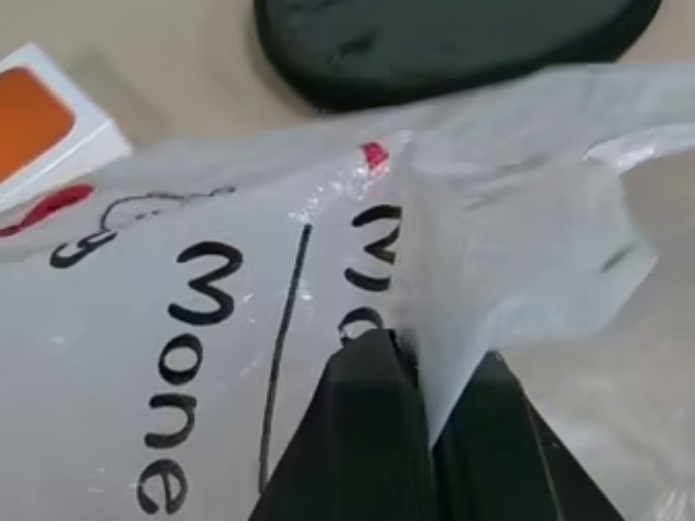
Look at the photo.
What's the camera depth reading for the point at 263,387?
11 centimeters

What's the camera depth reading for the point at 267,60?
37 centimeters

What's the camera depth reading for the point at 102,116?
35 centimeters

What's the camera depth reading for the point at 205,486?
11 centimeters

